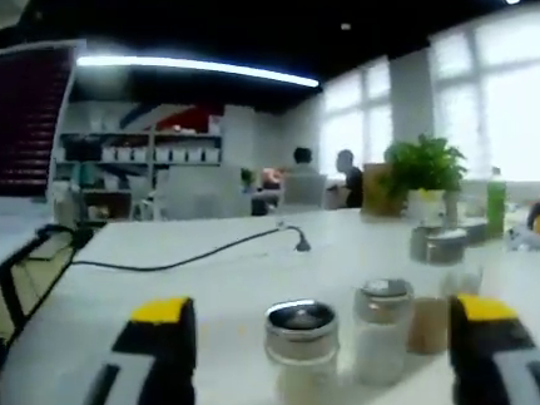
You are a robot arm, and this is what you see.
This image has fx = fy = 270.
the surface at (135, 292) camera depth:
35.3 cm
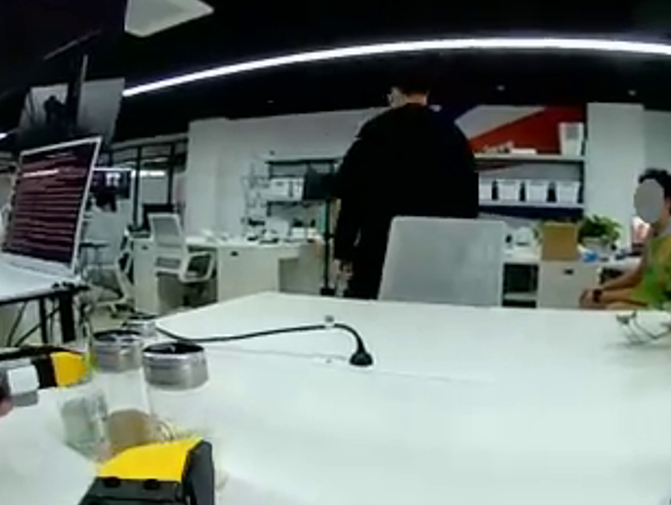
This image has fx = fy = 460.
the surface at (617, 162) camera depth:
448.8 cm
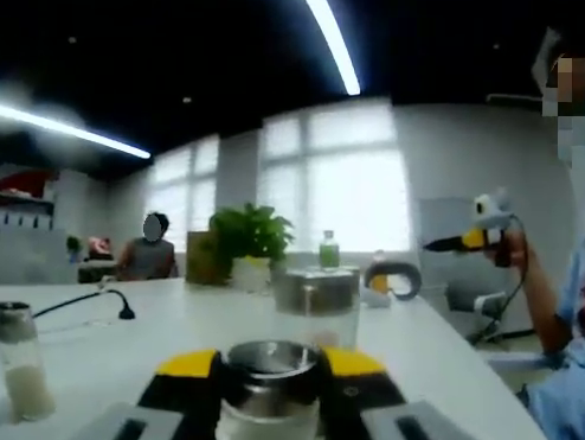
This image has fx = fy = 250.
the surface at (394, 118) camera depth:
250.3 cm
